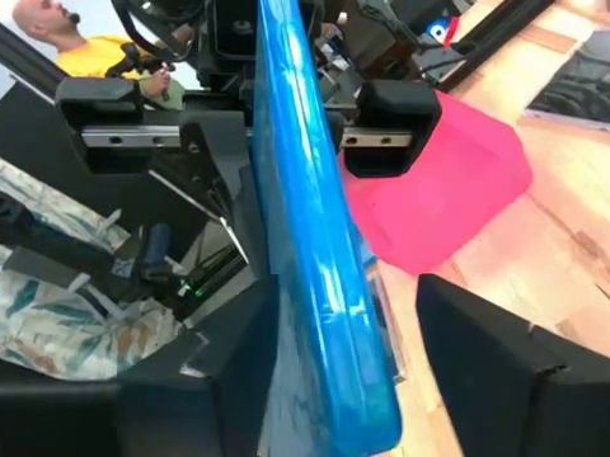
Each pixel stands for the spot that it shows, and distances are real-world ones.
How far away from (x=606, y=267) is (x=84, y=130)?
377 mm

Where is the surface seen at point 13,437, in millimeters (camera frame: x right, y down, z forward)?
(-24, 17, 34)

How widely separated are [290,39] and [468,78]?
583 millimetres

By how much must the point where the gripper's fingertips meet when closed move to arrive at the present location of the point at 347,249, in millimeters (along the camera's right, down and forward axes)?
(-5, -13, -18)

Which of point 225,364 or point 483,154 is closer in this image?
point 225,364

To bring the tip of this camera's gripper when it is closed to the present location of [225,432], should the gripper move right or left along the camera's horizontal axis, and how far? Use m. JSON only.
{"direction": "left", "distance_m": 0.026}

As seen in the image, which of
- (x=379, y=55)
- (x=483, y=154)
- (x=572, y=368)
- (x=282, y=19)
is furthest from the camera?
(x=379, y=55)

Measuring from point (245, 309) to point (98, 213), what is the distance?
134.54 inches

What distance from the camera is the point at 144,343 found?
2919mm

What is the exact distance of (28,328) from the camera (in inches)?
96.19

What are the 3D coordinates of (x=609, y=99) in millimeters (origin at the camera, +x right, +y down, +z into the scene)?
(307, -130, 402)

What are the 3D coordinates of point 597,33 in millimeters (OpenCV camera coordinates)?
(342, -227, 465)

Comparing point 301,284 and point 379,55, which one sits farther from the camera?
point 379,55

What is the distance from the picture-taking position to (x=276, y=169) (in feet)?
0.358

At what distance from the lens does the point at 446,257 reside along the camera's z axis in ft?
1.456

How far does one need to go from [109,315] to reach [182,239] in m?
0.953

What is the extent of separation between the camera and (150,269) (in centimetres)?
80.6

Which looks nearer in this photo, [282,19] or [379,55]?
[282,19]

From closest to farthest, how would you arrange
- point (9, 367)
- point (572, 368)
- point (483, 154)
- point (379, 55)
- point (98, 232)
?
1. point (572, 368)
2. point (483, 154)
3. point (379, 55)
4. point (9, 367)
5. point (98, 232)

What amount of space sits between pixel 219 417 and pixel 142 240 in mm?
2878

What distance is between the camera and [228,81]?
0.206 metres

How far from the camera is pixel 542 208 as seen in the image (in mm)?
396

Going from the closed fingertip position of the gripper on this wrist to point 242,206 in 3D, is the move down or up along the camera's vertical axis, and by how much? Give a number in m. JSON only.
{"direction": "up", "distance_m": 0.027}

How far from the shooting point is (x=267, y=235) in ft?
0.533

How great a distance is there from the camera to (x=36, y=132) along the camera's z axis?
2902mm

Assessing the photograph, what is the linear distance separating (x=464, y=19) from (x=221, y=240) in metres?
2.839

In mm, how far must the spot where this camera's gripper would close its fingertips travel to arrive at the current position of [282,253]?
24
